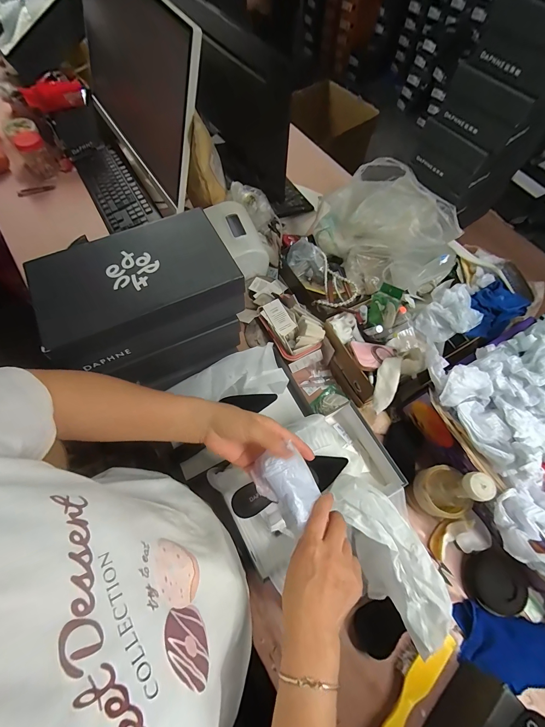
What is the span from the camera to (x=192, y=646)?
9.19 inches

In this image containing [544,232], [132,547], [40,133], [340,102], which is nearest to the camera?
[132,547]

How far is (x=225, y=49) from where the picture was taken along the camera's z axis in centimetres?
63.0

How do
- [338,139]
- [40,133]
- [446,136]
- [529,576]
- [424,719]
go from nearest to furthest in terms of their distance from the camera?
[424,719]
[529,576]
[446,136]
[40,133]
[338,139]

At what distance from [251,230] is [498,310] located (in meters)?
0.561

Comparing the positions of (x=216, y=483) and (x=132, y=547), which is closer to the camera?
(x=132, y=547)

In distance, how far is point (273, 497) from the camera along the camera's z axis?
0.374 meters

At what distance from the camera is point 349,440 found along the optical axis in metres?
0.626

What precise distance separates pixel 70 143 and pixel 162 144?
32.1 cm

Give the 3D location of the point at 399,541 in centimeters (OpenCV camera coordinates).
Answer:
(18.9, 26.6, 45.7)

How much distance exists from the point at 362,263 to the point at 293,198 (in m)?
0.403

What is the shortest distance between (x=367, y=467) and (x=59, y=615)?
0.550m

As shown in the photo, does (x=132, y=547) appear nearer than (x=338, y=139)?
Yes

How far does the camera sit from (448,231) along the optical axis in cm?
64.4

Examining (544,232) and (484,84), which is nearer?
(484,84)

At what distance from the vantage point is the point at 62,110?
2.786 ft

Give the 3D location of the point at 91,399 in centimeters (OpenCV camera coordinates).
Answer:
(-20.5, 4.1, 34.6)

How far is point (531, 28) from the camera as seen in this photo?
507 mm

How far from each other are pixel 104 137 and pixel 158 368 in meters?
0.849

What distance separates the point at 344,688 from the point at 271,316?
0.681m

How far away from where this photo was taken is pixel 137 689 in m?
0.188

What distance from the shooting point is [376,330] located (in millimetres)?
599

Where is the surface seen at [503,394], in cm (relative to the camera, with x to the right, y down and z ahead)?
(40.0, 5.4, 53.1)
